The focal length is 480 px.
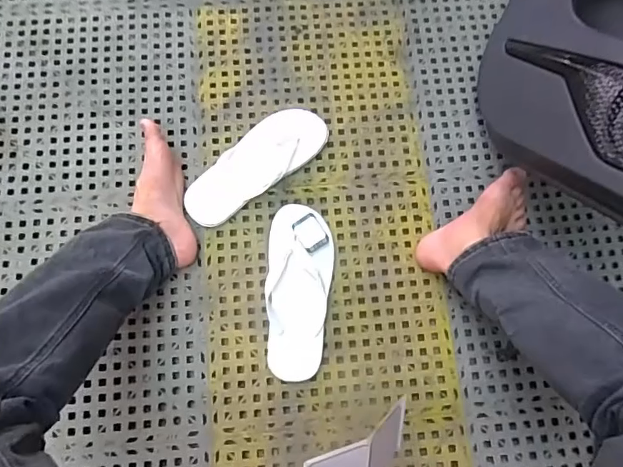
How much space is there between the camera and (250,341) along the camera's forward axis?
77.0 centimetres

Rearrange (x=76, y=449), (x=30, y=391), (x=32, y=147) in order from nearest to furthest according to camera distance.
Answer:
(x=30, y=391)
(x=76, y=449)
(x=32, y=147)

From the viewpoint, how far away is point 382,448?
0.728 metres

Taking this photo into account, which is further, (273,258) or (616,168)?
(273,258)

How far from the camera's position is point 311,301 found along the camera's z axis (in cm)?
75.8

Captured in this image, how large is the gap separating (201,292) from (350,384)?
0.283 m

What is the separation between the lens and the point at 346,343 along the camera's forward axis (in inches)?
30.26

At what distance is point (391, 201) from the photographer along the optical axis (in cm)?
83.6

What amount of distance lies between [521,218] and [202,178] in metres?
0.549

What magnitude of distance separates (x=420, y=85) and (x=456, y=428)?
60.1 centimetres

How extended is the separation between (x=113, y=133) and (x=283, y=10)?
1.327 ft

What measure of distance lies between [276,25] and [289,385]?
2.185 feet

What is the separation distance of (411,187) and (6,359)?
640mm

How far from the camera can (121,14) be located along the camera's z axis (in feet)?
3.038

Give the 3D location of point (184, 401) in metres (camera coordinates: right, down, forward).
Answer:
(-0.199, 0.264, 0.745)

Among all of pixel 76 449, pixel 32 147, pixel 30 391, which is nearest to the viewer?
pixel 30 391

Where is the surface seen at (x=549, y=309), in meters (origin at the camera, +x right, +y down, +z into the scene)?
(0.276, 0.088, 0.551)

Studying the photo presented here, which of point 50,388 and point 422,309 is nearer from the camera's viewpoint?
point 50,388

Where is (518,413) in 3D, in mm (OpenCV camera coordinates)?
(329, 287, 756)

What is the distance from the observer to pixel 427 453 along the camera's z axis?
0.735 m

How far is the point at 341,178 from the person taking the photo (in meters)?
0.845

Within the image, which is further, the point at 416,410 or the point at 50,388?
the point at 416,410

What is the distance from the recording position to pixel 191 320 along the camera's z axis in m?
0.778
